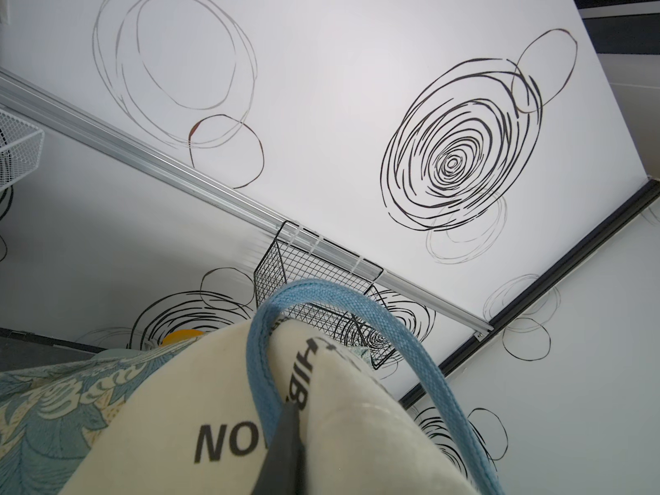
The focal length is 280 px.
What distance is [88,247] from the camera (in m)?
0.463

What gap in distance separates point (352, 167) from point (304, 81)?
0.519 feet

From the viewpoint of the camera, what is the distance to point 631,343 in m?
0.697

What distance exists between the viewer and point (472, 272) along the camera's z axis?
768 millimetres

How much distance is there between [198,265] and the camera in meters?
0.543

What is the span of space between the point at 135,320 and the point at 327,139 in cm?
53.0

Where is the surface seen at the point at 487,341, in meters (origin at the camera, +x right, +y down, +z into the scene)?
(0.495, 0.281, 0.925)

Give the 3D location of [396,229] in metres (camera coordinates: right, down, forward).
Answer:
(0.142, -0.035, 0.622)

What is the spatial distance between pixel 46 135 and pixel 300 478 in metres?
0.540

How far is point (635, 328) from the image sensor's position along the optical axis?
27.64 inches

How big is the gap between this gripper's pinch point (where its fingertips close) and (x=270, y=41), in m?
0.436

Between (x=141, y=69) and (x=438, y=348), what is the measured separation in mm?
987

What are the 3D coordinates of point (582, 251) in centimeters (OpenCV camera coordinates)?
(67.6, 1.1, 81.3)

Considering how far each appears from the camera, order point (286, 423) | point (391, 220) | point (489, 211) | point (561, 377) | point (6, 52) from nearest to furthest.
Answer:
1. point (286, 423)
2. point (6, 52)
3. point (391, 220)
4. point (489, 211)
5. point (561, 377)

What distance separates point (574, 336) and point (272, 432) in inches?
37.90

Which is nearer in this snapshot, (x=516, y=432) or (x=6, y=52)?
(x=6, y=52)

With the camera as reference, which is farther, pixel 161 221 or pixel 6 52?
pixel 161 221

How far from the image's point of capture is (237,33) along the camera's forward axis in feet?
1.202

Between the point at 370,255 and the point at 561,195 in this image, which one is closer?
the point at 370,255

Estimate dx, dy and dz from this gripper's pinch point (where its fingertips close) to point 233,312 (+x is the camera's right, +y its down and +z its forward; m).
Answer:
(-0.222, 0.094, 0.543)

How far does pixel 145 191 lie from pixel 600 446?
106.8cm

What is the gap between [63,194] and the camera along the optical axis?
1.348 ft

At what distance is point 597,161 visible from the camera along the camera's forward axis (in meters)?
0.672

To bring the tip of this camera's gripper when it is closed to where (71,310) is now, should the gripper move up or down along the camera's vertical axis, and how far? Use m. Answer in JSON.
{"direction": "down", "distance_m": 0.066}

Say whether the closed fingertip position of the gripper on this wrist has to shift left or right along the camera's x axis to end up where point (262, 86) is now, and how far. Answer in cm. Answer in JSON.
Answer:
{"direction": "left", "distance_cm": 9.4}

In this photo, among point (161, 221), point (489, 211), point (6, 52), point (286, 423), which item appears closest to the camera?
point (286, 423)

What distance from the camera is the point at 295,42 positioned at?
39.1 cm
